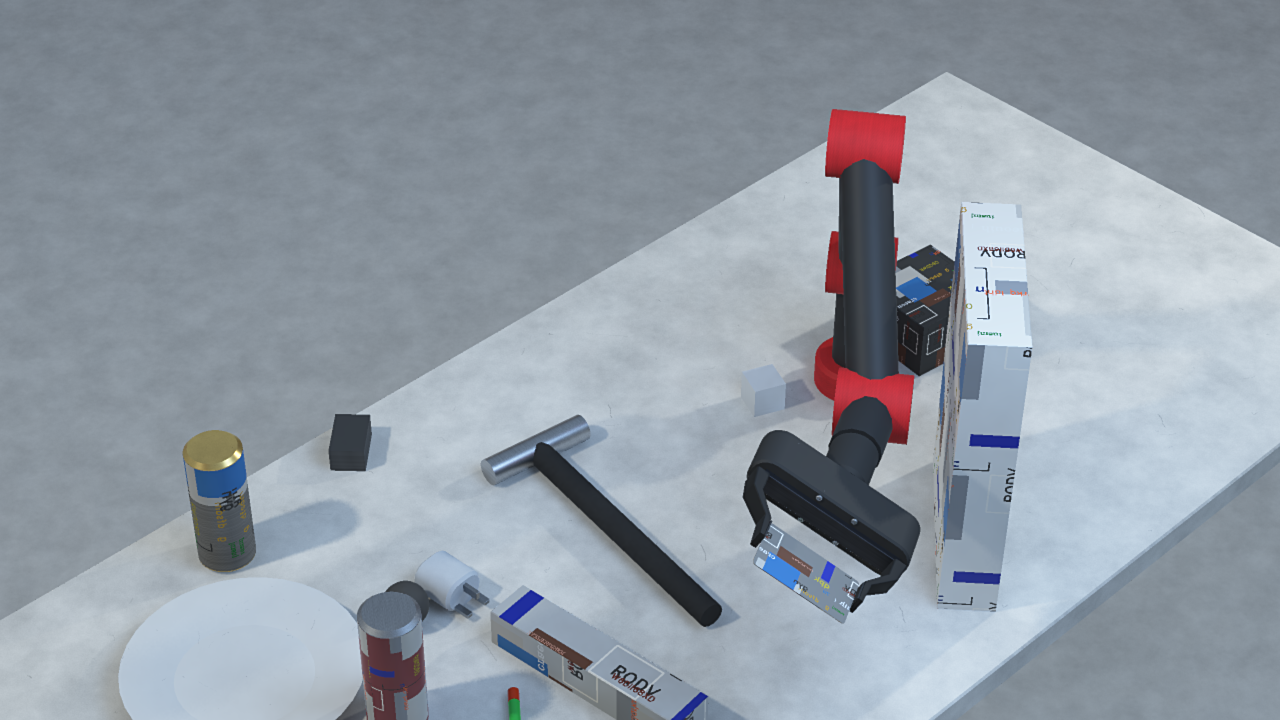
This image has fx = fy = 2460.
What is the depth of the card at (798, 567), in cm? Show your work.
True span ≈ 8.5 cm
Edges: (761, 542), (851, 603)
Span in pixels = sqrt((851 - 761)^2 + (603 - 542)^2) = 109 px
Distance from the camera = focal length * true span / span in pixels = 2460 * 8.5 / 109 = 191.8 cm
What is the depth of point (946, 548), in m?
2.17
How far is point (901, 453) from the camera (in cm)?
238.4
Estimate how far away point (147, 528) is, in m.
3.57
